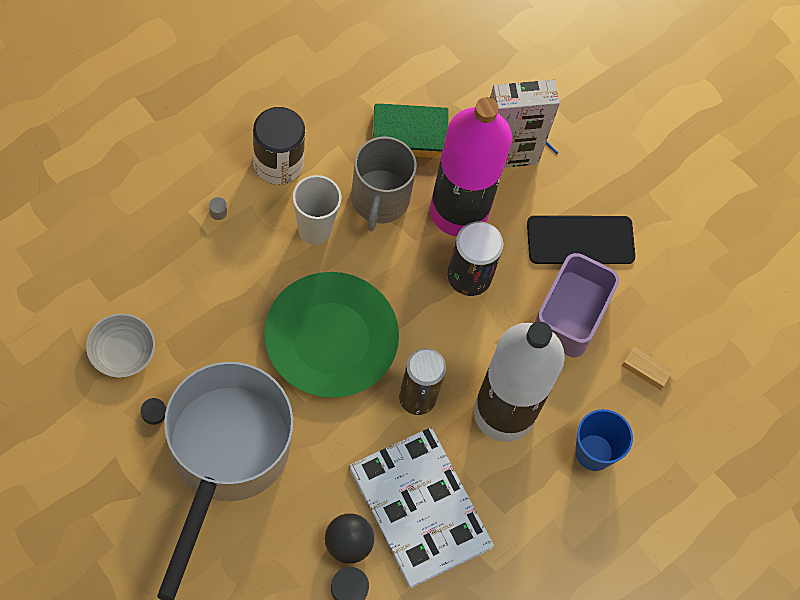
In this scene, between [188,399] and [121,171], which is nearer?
[188,399]

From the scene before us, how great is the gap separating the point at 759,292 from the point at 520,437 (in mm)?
432

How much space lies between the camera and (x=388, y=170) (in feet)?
7.798

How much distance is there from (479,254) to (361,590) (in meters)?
0.485

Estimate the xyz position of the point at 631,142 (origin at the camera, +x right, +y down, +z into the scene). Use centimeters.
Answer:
(35.3, -24.0, 243.8)

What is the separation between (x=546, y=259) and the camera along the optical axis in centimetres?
234.3

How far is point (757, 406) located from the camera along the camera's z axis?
2291mm

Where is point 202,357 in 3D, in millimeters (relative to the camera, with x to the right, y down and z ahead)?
(-278, 81, 2251)

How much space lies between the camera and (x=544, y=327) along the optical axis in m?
1.973

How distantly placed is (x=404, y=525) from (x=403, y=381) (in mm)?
195

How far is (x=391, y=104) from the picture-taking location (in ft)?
7.866

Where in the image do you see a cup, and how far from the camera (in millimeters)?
(316, 203), 2312 millimeters

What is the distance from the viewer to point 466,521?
7.137ft

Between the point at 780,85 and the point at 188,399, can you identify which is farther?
the point at 780,85

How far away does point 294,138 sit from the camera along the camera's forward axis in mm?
2270

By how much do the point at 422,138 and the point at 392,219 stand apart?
0.439 feet

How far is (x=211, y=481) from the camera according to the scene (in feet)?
6.847

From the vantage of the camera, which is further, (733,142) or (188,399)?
(733,142)

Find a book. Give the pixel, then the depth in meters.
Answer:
(420, 507), 2.177 meters
